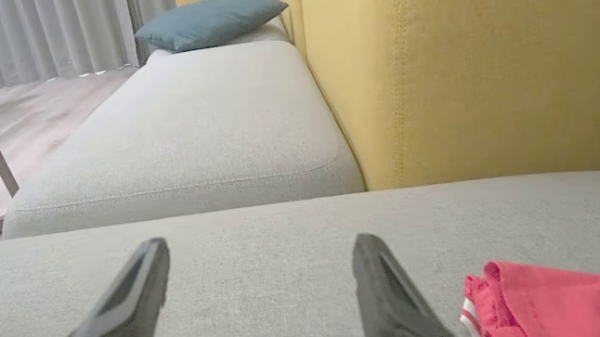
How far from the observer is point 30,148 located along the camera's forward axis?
2050 mm

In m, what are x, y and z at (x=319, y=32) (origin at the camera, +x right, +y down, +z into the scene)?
(0.042, -0.320, 1.125)

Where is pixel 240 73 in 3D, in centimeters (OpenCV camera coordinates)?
(-15.0, -23.3, 115.0)

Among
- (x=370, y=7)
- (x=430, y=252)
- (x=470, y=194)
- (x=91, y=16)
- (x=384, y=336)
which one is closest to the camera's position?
(x=384, y=336)

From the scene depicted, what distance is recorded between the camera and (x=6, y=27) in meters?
3.503

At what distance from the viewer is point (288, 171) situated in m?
0.662

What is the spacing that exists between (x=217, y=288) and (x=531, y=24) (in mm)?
442

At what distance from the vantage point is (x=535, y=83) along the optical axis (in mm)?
560

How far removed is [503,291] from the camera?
0.871ft

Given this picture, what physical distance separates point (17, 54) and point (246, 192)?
3821 mm

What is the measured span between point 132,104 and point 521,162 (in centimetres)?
75.8

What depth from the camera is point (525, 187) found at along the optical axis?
48.5 cm

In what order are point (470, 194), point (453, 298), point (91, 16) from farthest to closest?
point (91, 16) > point (470, 194) > point (453, 298)

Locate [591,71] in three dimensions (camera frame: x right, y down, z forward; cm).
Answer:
(33.2, -10.9, 56.4)

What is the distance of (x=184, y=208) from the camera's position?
2.106ft

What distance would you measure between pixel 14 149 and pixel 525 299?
7.622 ft

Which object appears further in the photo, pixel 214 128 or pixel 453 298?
pixel 214 128

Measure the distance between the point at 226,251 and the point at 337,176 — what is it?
1.025ft

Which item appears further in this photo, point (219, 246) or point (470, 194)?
point (470, 194)

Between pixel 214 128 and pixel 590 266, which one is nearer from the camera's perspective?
pixel 590 266

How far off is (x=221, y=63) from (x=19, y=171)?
1089mm

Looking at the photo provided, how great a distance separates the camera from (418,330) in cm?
8.0

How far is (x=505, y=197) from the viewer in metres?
0.455
